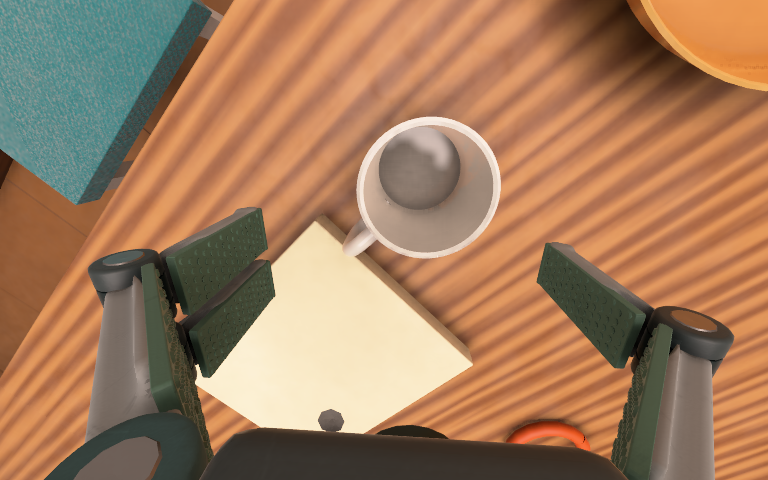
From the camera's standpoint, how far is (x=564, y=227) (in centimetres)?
26.5

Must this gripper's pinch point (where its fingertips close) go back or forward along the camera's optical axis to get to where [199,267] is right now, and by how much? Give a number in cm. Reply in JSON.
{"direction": "back", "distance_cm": 5.6}

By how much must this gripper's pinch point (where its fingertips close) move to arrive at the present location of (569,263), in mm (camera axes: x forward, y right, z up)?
(-32, 82, -1)

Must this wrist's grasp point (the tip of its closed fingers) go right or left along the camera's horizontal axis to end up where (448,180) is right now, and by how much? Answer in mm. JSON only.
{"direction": "right", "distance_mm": 45}

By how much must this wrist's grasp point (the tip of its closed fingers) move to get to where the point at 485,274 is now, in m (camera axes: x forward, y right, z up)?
(0.113, 0.091, -0.023)

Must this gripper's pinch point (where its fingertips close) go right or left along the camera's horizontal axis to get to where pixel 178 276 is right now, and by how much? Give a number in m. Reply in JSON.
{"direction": "left", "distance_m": 0.088}

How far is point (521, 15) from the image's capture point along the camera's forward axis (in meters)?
0.21

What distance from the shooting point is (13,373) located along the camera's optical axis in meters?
0.39

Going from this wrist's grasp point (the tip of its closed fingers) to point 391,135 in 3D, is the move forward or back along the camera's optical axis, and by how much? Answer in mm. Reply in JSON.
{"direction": "back", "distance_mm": 21}

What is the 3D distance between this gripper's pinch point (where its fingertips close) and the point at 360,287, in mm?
109

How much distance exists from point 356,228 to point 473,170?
0.328 feet

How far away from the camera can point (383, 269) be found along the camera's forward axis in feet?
0.96

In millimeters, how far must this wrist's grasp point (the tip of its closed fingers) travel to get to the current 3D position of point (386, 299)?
112

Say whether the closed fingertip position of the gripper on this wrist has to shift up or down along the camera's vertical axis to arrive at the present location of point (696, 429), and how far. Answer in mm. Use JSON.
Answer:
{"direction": "down", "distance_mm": 35}

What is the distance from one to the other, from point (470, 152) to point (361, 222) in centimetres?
10.1

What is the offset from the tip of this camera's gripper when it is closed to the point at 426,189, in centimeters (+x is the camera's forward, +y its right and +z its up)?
(7.8, 2.7, 5.6)

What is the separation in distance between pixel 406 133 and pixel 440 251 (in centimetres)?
11.3

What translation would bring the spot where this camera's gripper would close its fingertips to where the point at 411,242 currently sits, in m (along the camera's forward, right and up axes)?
(0.017, 0.008, 0.009)

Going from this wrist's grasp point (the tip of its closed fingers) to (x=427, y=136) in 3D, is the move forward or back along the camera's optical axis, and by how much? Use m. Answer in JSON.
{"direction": "forward", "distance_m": 0.062}

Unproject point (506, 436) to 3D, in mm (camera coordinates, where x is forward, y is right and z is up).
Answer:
(374, 159, -255)
